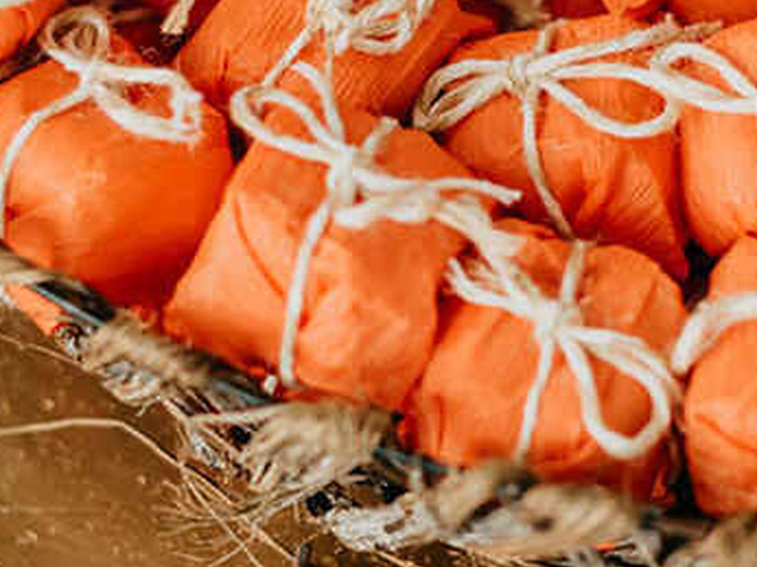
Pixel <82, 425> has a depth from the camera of 17.1 in.
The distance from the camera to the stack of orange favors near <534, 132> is 15.1 in.
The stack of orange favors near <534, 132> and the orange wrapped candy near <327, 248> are 1.7 in apart.
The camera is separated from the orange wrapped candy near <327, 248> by 14.2 in.
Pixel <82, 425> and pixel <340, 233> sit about 3.9 in from each other.
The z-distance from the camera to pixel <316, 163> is 14.5 in.
